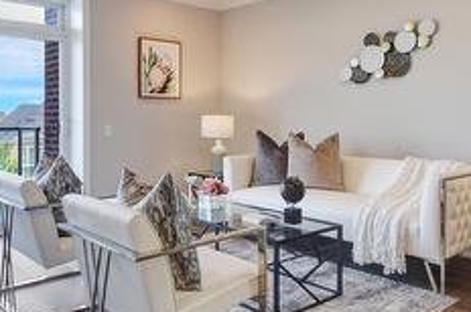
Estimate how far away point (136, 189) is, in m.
2.271
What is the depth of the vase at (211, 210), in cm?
305.8
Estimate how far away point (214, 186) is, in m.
3.147
